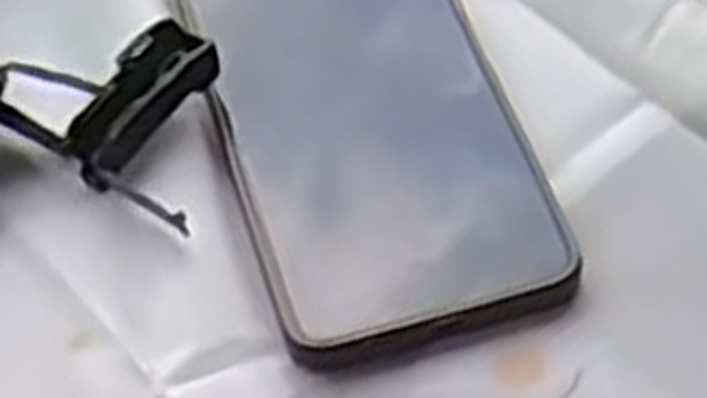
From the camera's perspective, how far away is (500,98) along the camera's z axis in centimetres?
43.0

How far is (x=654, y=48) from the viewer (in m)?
0.433

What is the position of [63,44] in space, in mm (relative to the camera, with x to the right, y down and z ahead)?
(-81, -44, 454)

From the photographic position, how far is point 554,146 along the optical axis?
427 millimetres

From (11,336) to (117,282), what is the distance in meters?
0.028

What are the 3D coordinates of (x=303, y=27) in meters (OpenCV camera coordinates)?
(-0.014, -0.050, 0.458)

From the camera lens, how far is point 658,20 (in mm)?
436

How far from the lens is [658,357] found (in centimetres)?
38.2

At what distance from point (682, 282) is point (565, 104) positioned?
6.9 cm

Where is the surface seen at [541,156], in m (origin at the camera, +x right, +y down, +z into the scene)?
(0.052, -0.012, 0.426)

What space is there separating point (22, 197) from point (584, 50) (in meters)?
0.161

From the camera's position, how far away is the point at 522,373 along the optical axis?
38.3cm

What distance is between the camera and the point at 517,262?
0.398m

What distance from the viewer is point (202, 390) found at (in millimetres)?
374

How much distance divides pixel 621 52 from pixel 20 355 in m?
0.181

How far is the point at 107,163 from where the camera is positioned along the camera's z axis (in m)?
0.414

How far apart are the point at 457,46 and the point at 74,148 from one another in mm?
108

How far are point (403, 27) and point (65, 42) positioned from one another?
9.6cm
